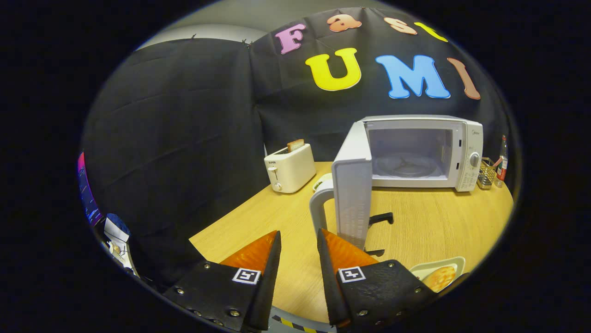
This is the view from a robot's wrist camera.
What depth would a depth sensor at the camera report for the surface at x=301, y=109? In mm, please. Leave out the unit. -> 821
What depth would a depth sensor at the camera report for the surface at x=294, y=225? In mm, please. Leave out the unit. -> 391
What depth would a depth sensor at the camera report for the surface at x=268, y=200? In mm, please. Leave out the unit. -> 569
